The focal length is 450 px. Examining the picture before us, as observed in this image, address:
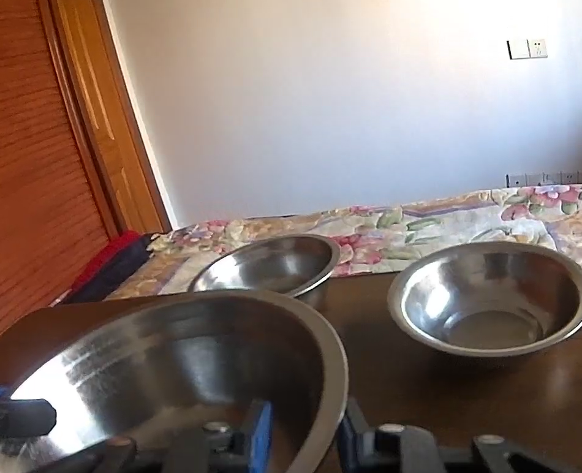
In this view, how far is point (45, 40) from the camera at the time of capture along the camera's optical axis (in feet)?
3.873

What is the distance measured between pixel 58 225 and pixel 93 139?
0.308 m

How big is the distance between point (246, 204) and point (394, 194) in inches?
30.06

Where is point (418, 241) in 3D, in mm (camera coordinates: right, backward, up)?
(316, -1108, -8)

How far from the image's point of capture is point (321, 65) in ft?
6.434

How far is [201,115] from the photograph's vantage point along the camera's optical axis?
7.357 ft

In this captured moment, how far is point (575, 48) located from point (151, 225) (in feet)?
7.310

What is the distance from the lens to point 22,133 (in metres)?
1.105

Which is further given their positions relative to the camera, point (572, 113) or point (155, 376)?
point (572, 113)

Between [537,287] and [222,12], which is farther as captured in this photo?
[222,12]

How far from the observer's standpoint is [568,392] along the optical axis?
0.212 meters

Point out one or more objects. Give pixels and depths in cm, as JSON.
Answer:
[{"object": "medium bowl", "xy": [268, 267], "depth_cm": 40.7}, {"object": "smaller bowl", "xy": [492, 299], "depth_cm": 29.6}]

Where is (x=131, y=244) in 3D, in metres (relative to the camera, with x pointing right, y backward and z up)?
(-0.509, -1.397, -0.016)

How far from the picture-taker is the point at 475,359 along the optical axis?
0.705ft

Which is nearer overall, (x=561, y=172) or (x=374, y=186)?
(x=561, y=172)

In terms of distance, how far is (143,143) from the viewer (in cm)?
236.4

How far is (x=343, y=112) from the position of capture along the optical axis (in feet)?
6.618

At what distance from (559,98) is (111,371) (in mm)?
2017
